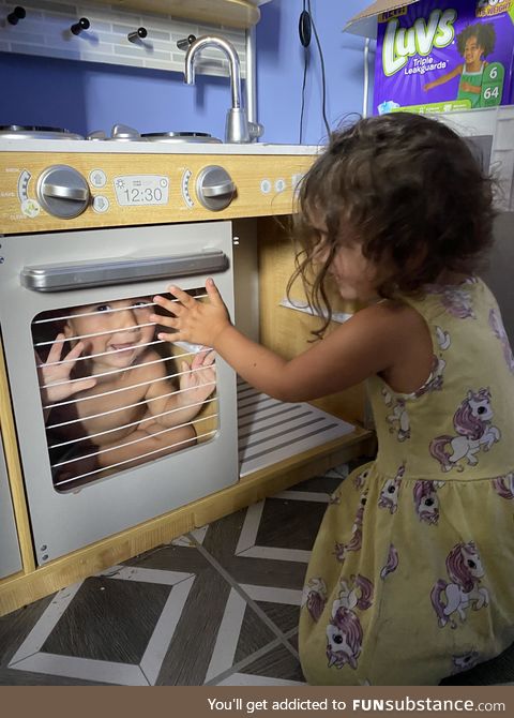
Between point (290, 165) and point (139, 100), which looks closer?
point (290, 165)

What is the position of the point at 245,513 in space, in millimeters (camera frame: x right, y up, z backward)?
(-21, -294, -1031)

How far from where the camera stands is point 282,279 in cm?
142

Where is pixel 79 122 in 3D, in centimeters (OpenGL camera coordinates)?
(-37, 50, -114)

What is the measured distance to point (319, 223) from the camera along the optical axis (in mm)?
661

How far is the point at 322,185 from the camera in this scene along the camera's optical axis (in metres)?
0.64

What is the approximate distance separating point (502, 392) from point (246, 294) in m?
0.94

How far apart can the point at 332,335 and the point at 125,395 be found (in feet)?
1.19

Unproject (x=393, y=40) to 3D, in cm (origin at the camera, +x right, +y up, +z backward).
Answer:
(33, 78, -133)

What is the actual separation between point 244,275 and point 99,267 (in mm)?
829

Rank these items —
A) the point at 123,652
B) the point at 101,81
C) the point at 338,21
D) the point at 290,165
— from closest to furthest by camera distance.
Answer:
the point at 123,652 < the point at 290,165 < the point at 101,81 < the point at 338,21

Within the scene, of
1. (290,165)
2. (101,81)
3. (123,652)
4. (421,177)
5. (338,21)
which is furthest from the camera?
(338,21)

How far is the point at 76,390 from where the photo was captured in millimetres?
788

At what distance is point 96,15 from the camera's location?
1.10m

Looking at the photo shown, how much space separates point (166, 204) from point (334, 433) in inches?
26.0

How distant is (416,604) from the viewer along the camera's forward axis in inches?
25.5

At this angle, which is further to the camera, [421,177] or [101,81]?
[101,81]

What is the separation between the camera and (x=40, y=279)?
2.16ft

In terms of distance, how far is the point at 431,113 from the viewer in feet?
3.99

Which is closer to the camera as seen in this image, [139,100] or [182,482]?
[182,482]

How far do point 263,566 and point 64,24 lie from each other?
42.7 inches

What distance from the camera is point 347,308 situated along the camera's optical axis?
1148 millimetres

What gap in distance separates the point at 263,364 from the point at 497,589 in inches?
16.4
